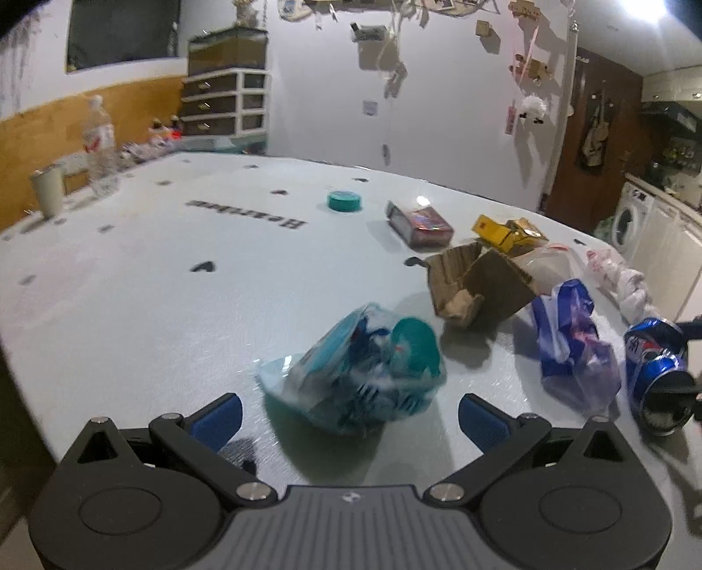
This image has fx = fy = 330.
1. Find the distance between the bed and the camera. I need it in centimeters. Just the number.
bed not visible
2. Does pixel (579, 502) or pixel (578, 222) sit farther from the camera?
pixel (578, 222)
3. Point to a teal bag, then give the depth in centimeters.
(360, 373), 14.4 centimetres
